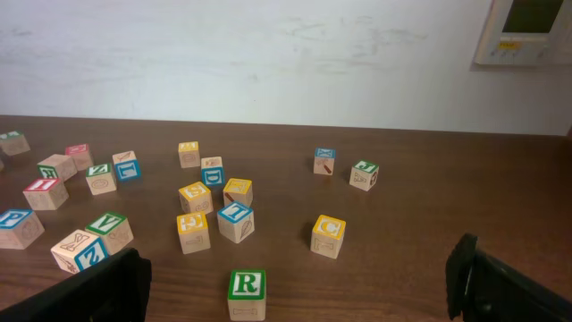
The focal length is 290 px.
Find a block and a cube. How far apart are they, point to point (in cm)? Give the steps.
Block: pixel (21, 224), depth: about 30.9 cm
Cube: pixel (328, 231), depth: about 30.5 cm
Gap across the image: about 32.9 cm
Depth gap = 30.9 - 30.5 = 0.4 cm
Distance = sqrt(gap across the image^2 + depth gap^2) = sqrt(32.9^2 + 0.4^2) = 32.9 cm
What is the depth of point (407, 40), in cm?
53.5
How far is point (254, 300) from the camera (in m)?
0.236
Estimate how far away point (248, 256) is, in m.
0.313
